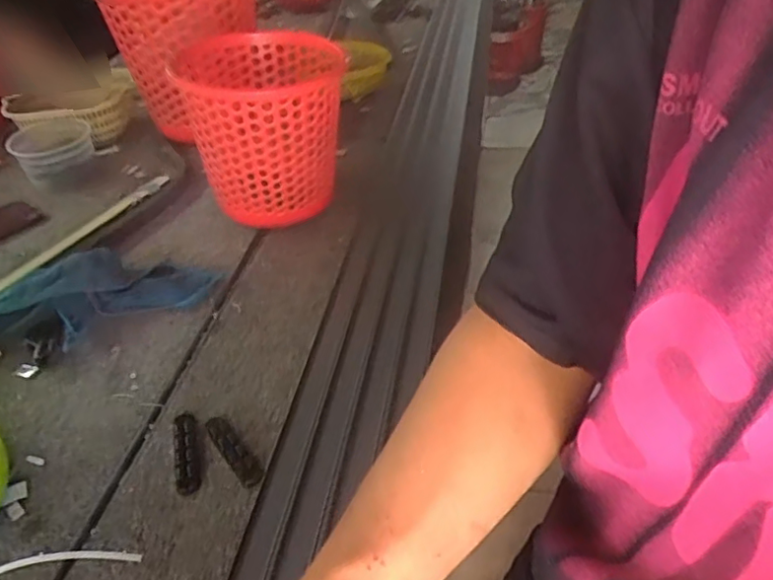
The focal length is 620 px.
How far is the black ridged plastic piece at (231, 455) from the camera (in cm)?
50.7
